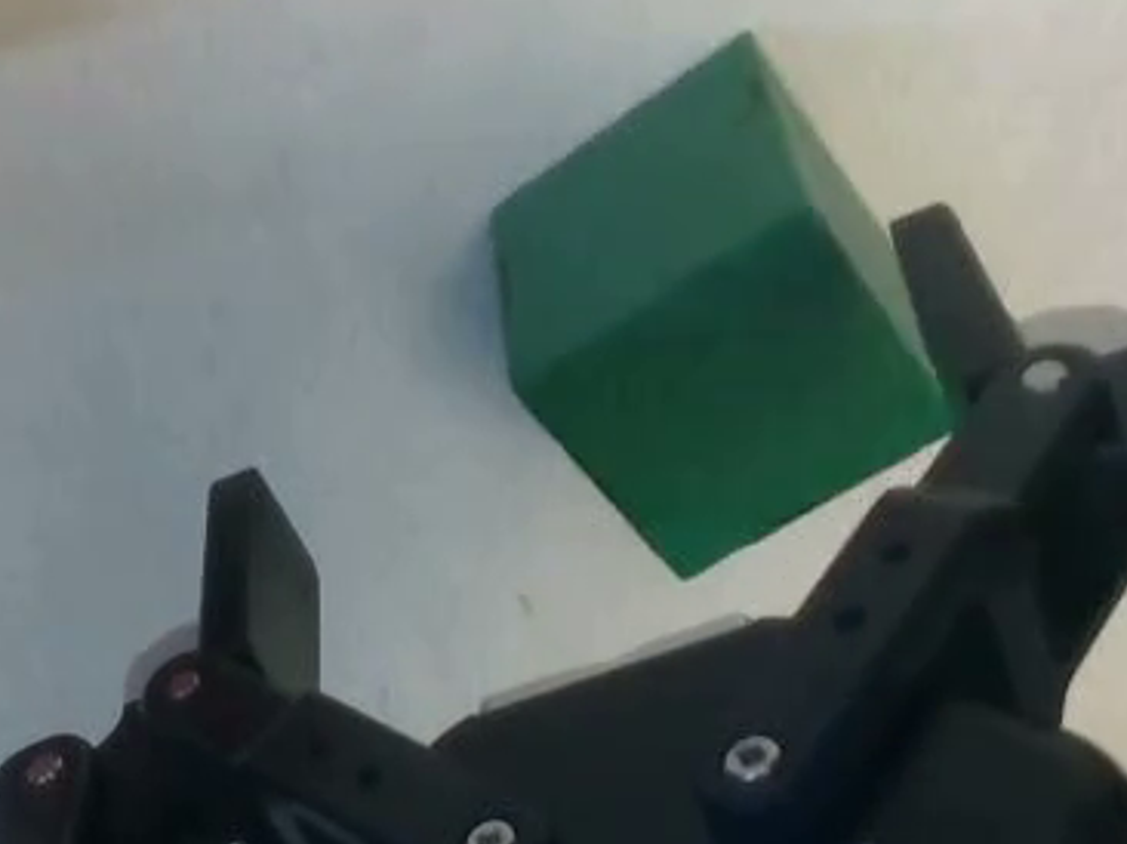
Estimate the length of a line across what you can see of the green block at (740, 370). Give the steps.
Physical size ≈ 6.7 cm
Endpoints: (585, 142), (826, 496)
Size in pixels = sqrt((826 - 585)^2 + (496 - 142)^2) = 428 px
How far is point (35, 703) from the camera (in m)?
0.386
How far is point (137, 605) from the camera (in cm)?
36.7
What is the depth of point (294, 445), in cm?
34.0
